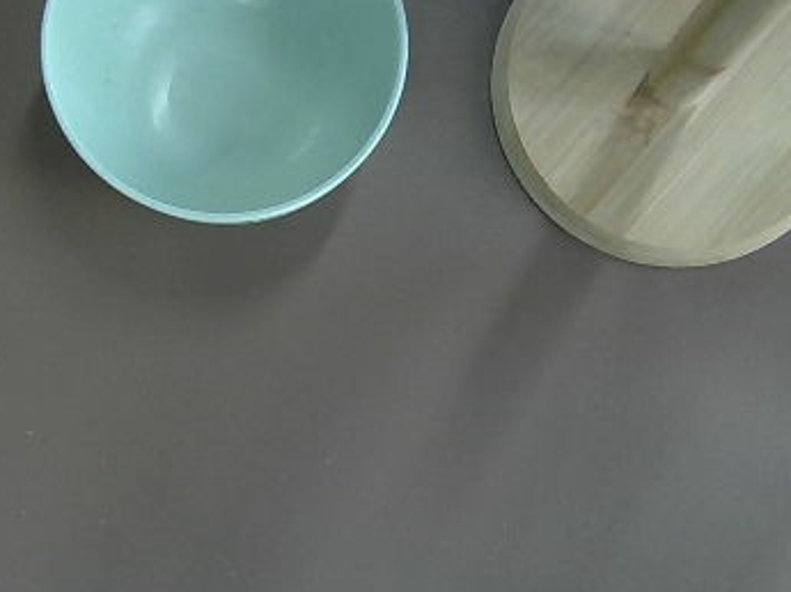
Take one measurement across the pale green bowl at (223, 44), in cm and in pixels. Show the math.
Physical size ≈ 13.4 cm
Opposite edges: (42, 47), (406, 47)
Apparent size = 406 - 42 = 364 px
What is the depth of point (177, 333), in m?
0.434
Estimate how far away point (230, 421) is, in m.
0.430
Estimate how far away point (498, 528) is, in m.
0.427
